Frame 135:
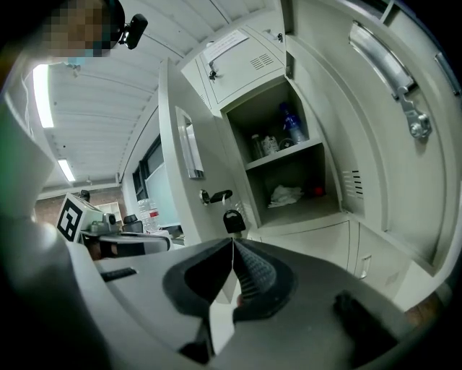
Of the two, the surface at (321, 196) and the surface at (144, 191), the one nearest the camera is the surface at (321, 196).
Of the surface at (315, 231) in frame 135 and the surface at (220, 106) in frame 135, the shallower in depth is the surface at (315, 231) in frame 135.
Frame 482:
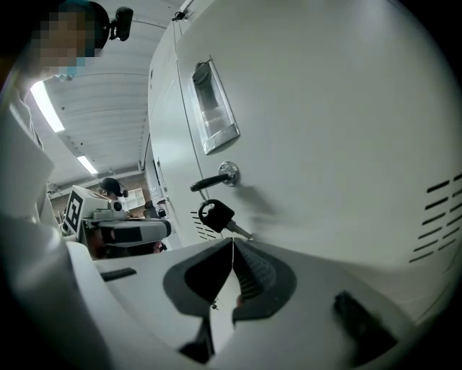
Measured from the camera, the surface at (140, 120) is 1.734 meters away.
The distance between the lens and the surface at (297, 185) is 0.072 meters.
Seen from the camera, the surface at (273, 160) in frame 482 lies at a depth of 0.079 meters.
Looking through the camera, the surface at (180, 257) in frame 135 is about 0.065 meters away.
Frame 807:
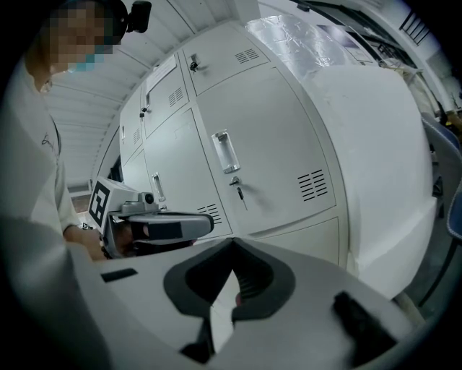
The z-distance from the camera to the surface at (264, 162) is 0.250 meters.
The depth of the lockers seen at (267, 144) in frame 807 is 0.246 meters.
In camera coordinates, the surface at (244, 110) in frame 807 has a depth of 0.263 meters.
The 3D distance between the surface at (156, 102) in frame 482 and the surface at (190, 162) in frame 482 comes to 0.283 meters.
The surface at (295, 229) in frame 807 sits 0.230 meters from the camera.
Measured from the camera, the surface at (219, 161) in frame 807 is 0.289 meters away.
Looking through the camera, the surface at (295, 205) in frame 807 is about 0.229 meters away.
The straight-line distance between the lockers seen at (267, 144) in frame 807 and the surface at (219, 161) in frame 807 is 0.131 meters.
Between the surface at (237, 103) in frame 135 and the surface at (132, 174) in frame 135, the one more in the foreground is the surface at (237, 103) in frame 135.
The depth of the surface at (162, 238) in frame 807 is 0.107 meters.
